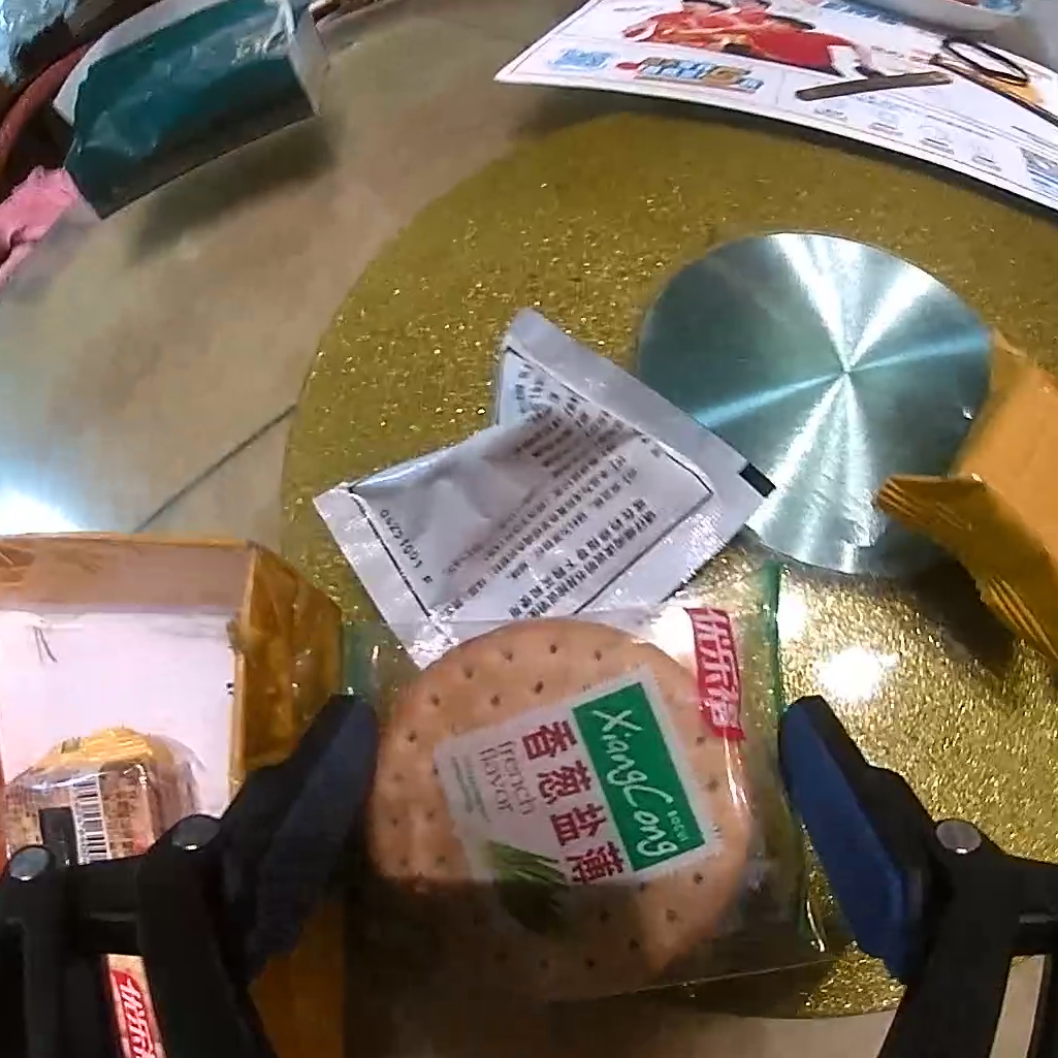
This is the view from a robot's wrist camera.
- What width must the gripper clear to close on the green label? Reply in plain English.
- The real width of the green label is roughly 13 mm.
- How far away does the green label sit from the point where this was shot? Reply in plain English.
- Along the camera's viewing axis, the green label is 106 mm out.
